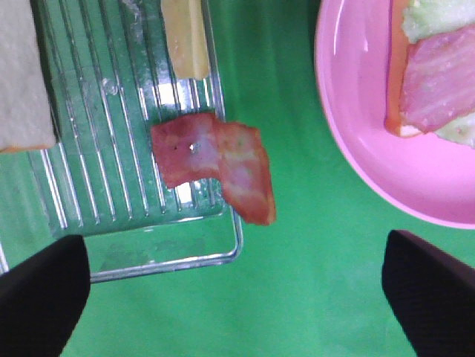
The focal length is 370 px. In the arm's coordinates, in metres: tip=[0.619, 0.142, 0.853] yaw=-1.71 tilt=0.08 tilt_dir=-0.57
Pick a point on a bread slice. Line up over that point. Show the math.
Bread slice: pixel (27, 129)
Spot straight below the gripper: (229, 195)
Offset right in the image ~ -0.108 m
Offset up in the image ~ 0.022 m
Image right, in the arm's axes = (cos(yaw), sin(yaw)) = (cos(-1.71), sin(-1.71)) = (-0.139, -0.990)
Image up, in the arm's axes = (-sin(yaw), cos(yaw)) = (0.990, -0.139)
Move = offset right * image right + offset up * image up = -0.108 * (-0.139, -0.990) + 0.022 * (0.990, -0.139) = (0.037, 0.104) m
New position = tip + move = (0.619, 0.142) + (0.037, 0.104) = (0.656, 0.246) m
Length of the move = sqrt(0.037**2 + 0.104**2) = 0.110 m
Lined up before moving (within 0.02 m)? 0.110 >= 0.02, so no
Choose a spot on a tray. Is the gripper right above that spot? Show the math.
Tray: pixel (113, 85)
Spot straight below the gripper: (229, 195)
Offset right in the image ~ -0.070 m
Offset up in the image ~ 0.044 m
Image right, in the arm's axes = (cos(yaw), sin(yaw)) = (cos(-1.71), sin(-1.71)) = (-0.139, -0.990)
Image up, in the arm's axes = (-sin(yaw), cos(yaw)) = (0.990, -0.139)
Move = offset right * image right + offset up * image up = -0.070 * (-0.139, -0.990) + 0.044 * (0.990, -0.139) = (0.053, 0.063) m
New position = tip + move = (0.619, 0.142) + (0.053, 0.063) = (0.672, 0.205) m
Length of the move = sqrt(0.053**2 + 0.063**2) = 0.082 m
Lined up (within 0.02 m)? 0.082 >= 0.02, so no
